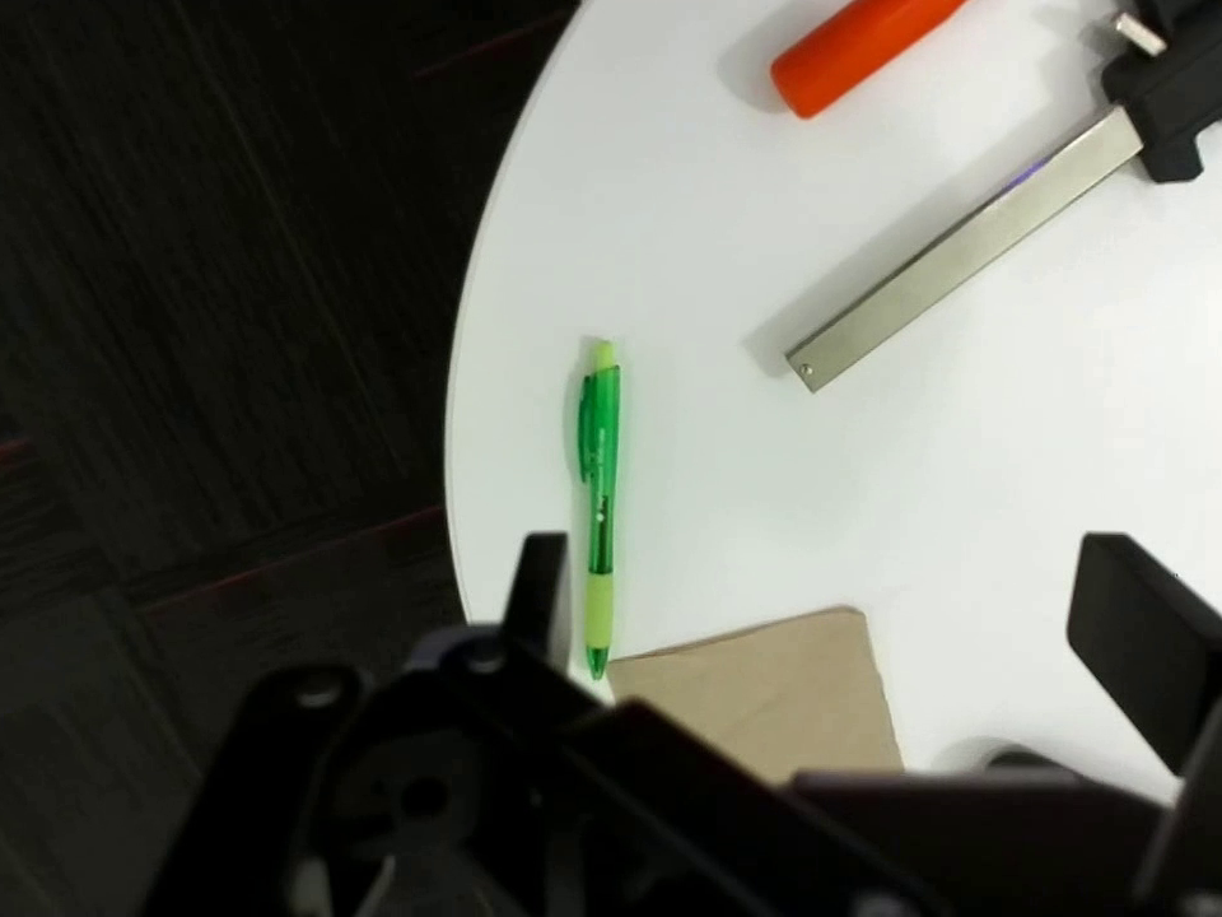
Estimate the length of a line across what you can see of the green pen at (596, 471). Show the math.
Actual size ~ 13.3 cm
Opposite edges: (590, 672), (601, 341)
Size in pixels = sqrt((601 - 590)**2 + (672 - 341)**2) = 331 px
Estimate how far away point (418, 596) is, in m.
1.111
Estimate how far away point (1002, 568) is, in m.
0.363
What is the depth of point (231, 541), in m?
1.092
